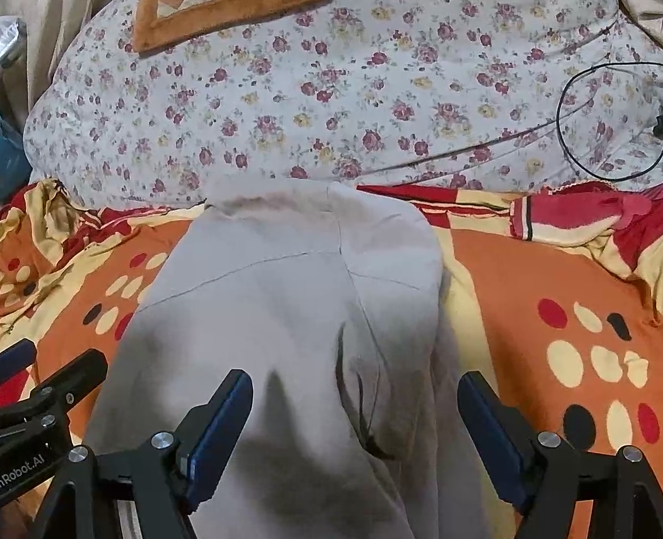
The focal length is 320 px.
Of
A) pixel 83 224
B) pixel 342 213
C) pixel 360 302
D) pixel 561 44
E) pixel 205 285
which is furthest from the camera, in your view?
pixel 83 224

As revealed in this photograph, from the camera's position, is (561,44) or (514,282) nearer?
(514,282)

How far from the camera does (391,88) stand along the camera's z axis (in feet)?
1.314

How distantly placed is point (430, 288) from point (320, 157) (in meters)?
0.317

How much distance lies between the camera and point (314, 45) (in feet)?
1.359

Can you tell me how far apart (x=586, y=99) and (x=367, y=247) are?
0.457 m

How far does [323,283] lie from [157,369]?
0.363ft

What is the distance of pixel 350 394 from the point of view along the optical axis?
0.131 meters

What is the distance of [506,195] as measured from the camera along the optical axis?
15.08 inches

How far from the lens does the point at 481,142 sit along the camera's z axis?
14.92 inches

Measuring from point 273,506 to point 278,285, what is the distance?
12.0 centimetres

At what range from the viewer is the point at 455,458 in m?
0.135

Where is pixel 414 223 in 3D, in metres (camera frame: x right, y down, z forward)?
(0.055, -0.031, 0.207)

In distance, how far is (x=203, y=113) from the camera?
45.6 cm

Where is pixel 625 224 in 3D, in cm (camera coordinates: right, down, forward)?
(32.6, -5.6, 24.5)

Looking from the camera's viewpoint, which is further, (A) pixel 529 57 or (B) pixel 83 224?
(B) pixel 83 224

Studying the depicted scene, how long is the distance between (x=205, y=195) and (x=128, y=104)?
29.5 cm

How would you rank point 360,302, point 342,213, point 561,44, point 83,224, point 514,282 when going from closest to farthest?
point 360,302
point 342,213
point 514,282
point 561,44
point 83,224

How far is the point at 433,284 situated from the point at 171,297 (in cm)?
16.6

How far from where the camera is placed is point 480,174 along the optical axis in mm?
400

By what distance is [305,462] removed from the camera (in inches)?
4.49

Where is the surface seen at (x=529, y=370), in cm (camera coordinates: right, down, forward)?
(13.6, 6.9, 18.5)

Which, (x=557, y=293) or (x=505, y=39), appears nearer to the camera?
(x=557, y=293)
